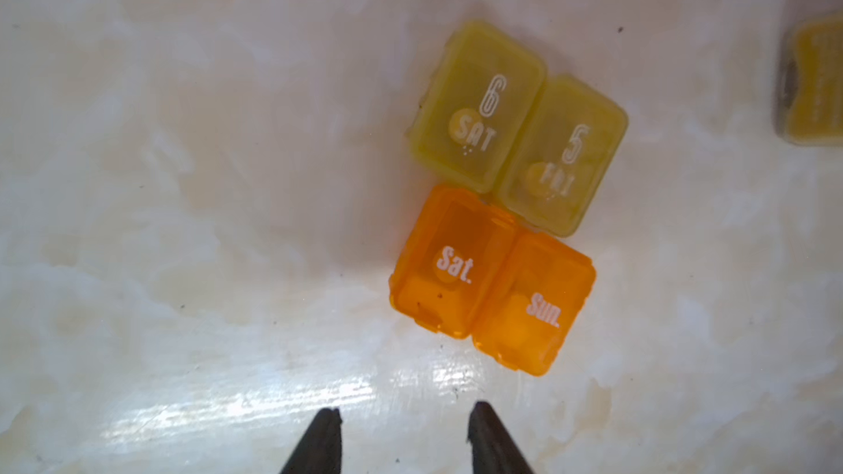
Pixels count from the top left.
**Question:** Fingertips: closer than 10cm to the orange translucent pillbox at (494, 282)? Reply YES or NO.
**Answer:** YES

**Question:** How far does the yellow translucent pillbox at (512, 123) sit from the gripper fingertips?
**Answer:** 86mm

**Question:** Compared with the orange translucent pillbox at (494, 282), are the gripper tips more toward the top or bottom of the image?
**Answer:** bottom

